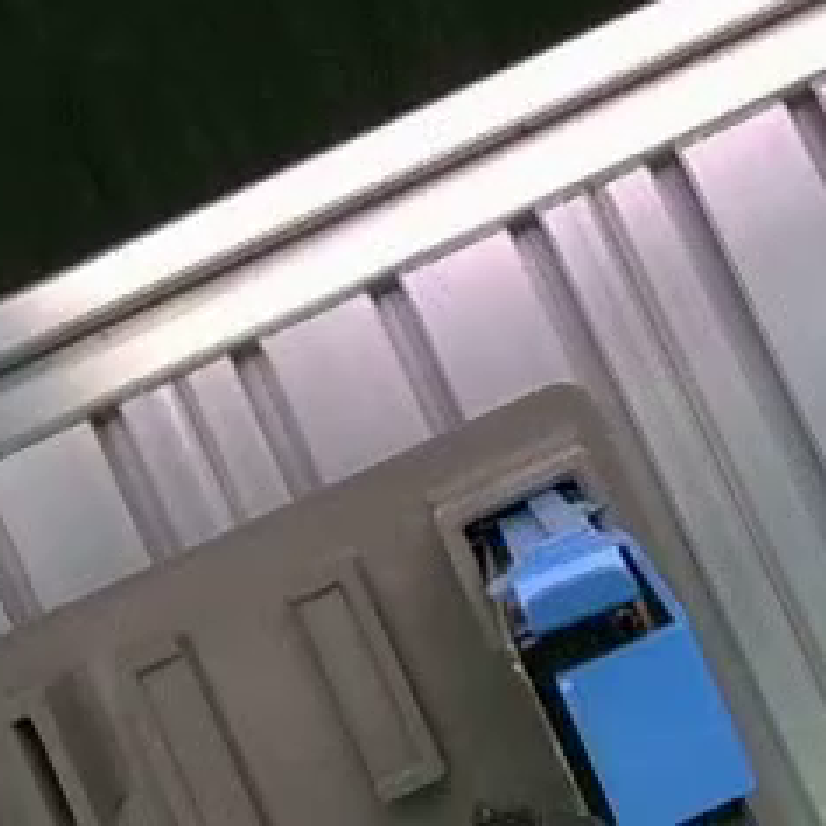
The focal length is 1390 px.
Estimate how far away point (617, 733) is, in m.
0.199
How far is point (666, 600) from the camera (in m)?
0.207
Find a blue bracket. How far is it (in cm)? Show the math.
Pixel: (579, 589)
Endpoints: (558, 690), (687, 620)
Apparent span = √((687 − 558)² + (690 − 620)²) = 147 px
Actual span ≈ 2.1 cm
Depth = focal length × actual span / apparent span = 1390 × 2.1 / 147 = 19.9 cm
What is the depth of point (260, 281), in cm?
36.2
